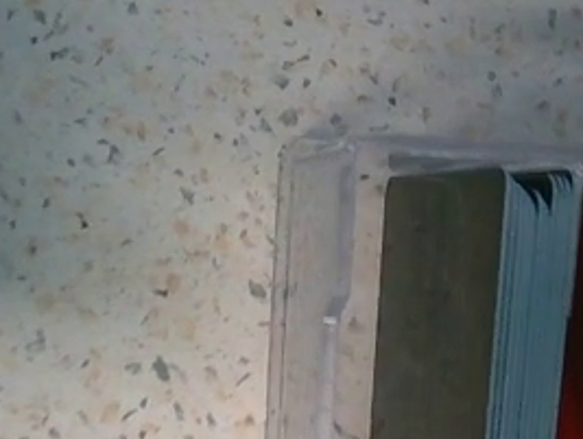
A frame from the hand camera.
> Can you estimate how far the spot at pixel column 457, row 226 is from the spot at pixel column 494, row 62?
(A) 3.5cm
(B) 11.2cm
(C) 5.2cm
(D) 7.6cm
C
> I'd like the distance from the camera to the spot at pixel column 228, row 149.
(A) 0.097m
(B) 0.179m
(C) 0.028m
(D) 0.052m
B
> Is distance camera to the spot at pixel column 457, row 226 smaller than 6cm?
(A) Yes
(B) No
B
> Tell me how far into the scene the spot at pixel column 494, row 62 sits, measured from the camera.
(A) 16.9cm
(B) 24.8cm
A
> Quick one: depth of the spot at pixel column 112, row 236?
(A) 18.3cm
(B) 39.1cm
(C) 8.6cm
A
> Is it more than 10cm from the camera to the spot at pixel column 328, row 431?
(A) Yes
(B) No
A
